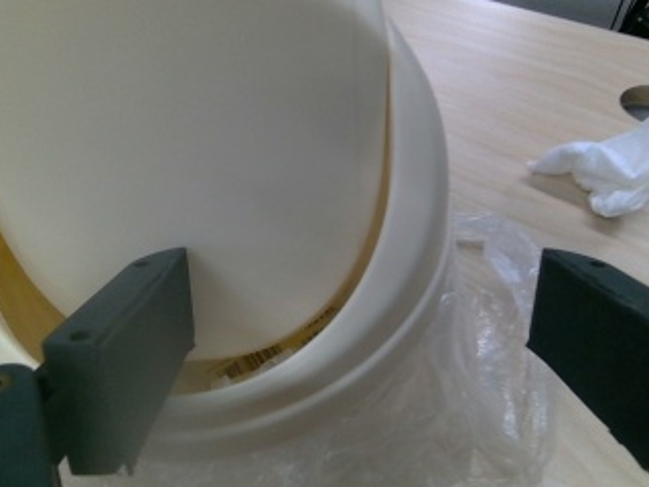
Prompt: Tell me which of the spot at (3, 187) and the spot at (623, 335) is more distant from the lens.
a. the spot at (3, 187) b. the spot at (623, 335)
Response: a

Prompt: the depth at the spot at (424, 143)?
a. 0.20 metres b. 0.09 metres
Response: b

Prompt: Tell me the distance between the camera and the spot at (617, 366).
a. 0.05 metres b. 0.07 metres
Response: b

Prompt: which is deeper the spot at (213, 181) or the spot at (639, 348)
a. the spot at (213, 181) b. the spot at (639, 348)
Response: a

Prompt: distance camera the spot at (76, 341)
Roughly is fine.
Response: 0.06 metres

Prompt: In the actual world, the spot at (639, 348) is how far from the spot at (424, 143)?
a. 0.05 metres b. 0.03 metres
Response: a

Prompt: Please estimate how far the spot at (617, 366) lies from the spot at (3, 187).
a. 0.13 metres b. 0.21 metres
Response: a

Prompt: Let me check the distance from the spot at (213, 181) to the spot at (623, 335).
a. 0.09 metres b. 0.04 metres
Response: a

